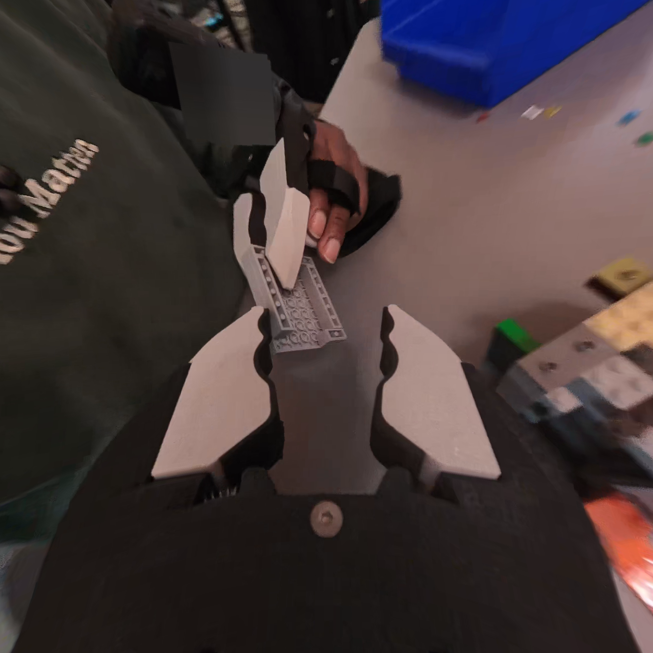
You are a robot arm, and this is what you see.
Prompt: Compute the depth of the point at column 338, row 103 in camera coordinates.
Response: roughly 44.8cm

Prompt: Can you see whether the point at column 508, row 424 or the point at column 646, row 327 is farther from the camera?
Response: the point at column 646, row 327

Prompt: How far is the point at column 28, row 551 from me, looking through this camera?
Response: roughly 30.2cm

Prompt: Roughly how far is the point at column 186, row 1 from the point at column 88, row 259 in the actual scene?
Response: roughly 340.5cm

